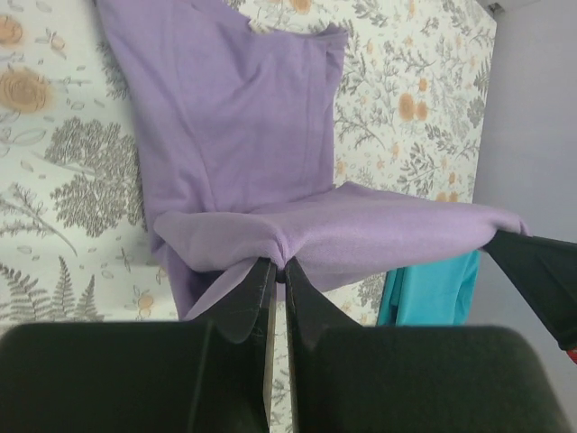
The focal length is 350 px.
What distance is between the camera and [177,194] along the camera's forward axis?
29.3 cm

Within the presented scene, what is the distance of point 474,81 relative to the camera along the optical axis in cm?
62.5

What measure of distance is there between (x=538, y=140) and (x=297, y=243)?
2.155ft

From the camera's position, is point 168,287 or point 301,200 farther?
point 301,200

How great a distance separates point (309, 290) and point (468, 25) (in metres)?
0.68

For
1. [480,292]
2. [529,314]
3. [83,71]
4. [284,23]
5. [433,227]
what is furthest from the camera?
[480,292]

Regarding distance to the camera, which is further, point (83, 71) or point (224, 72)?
point (224, 72)

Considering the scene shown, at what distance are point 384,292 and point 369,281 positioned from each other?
0.04 metres

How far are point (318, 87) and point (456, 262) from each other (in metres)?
0.38

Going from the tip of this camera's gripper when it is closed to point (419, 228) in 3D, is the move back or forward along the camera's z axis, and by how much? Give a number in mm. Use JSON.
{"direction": "forward", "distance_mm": 50}

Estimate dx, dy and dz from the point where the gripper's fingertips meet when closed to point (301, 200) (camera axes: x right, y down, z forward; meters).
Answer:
(0.023, -0.038, 0.228)

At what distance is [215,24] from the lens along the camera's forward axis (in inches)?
12.44

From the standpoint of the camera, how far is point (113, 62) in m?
0.27

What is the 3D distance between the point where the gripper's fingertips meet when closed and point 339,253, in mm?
36

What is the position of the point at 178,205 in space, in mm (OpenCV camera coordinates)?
(-85, -12, 294)

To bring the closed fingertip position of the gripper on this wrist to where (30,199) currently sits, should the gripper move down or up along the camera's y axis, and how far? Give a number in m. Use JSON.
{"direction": "up", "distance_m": 0.032}

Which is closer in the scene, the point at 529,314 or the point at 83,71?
the point at 83,71

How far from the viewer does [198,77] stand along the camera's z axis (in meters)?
0.31

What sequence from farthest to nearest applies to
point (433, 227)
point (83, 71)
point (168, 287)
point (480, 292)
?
point (480, 292) → point (168, 287) → point (83, 71) → point (433, 227)

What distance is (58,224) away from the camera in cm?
26.1

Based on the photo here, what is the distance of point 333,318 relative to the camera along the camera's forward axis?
0.265 ft

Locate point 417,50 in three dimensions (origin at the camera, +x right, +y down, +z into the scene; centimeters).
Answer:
(20.0, -24.8, 51.5)

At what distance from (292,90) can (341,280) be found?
23.9cm

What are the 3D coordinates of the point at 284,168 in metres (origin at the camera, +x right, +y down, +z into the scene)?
(0.003, -0.054, 0.370)

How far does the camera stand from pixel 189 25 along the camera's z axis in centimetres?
30.1

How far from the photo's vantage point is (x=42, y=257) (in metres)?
0.26

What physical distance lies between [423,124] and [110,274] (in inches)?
18.74
